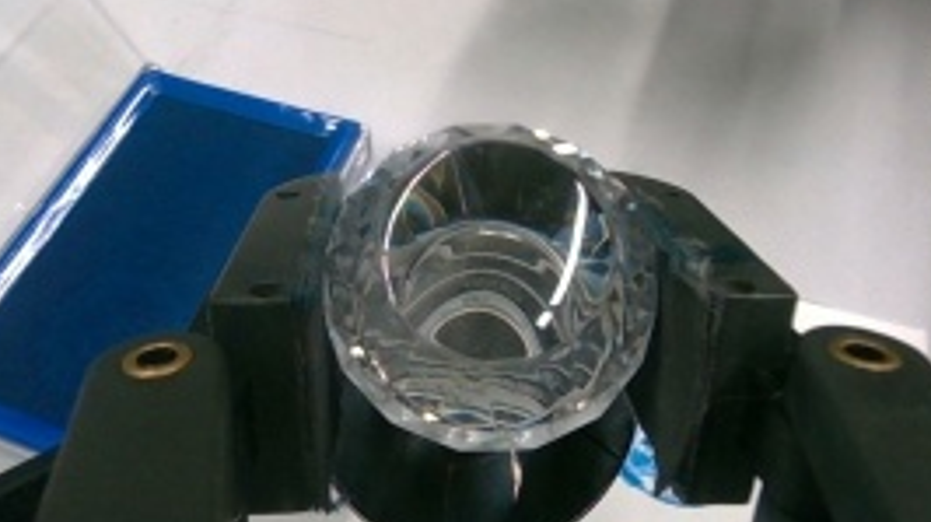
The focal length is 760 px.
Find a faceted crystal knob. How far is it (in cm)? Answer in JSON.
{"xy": [519, 268], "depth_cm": 9.1}
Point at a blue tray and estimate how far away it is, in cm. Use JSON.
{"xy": [103, 278], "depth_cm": 22.6}
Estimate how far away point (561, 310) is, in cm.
9.0
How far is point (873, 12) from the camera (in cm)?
30.0
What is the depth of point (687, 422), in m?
0.08
